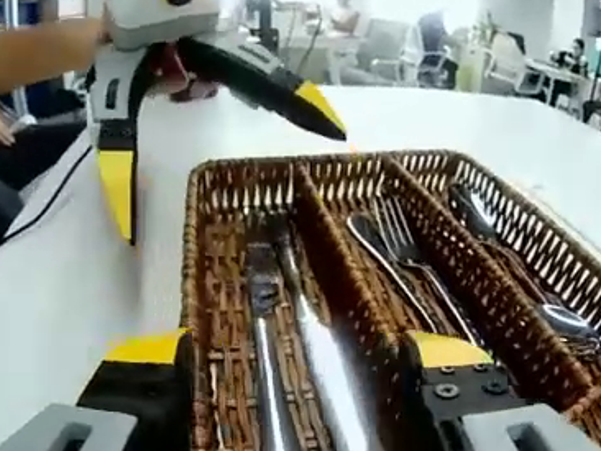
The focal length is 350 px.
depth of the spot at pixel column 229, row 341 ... 7 inches
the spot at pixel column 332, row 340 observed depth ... 7 inches
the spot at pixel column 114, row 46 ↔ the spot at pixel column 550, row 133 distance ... 31 inches
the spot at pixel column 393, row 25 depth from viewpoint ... 116 inches
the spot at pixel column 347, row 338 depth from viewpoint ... 7 inches
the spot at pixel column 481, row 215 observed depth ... 11 inches
